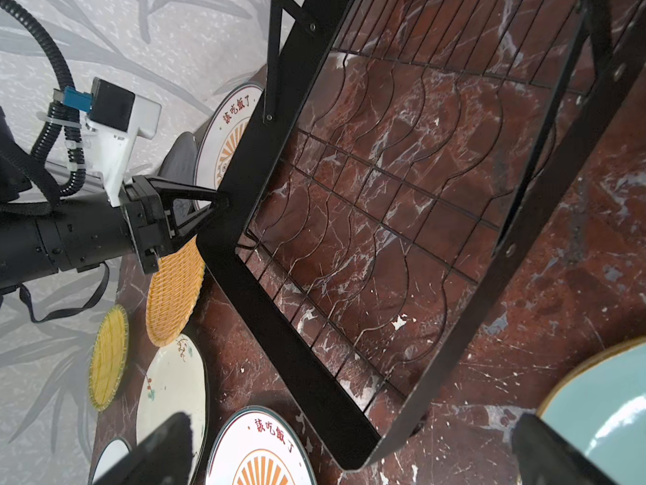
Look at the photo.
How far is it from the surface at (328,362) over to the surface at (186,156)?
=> Approx. 46.8 cm.
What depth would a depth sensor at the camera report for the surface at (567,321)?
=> Approx. 18.5 cm.
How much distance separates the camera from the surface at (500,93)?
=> Approx. 24.2 cm.
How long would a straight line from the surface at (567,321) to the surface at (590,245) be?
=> Approx. 4.6 cm.
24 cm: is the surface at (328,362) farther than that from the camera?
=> Yes.
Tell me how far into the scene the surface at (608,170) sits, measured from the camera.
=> Approx. 18.5 cm.
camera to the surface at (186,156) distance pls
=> Approx. 61.0 cm.
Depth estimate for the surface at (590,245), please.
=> Approx. 18.4 cm.
